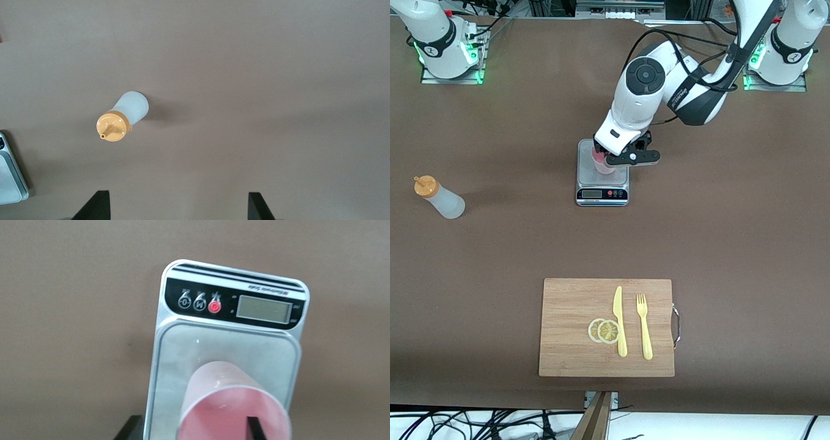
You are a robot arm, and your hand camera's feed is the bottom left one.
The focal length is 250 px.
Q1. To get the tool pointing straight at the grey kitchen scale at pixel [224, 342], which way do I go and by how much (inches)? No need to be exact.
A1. Right by 1in and up by 2in

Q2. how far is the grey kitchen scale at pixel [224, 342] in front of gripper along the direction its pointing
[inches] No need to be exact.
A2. 3in

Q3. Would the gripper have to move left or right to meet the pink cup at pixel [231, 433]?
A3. Right

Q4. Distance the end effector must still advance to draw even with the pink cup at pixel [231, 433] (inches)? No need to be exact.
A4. 2in

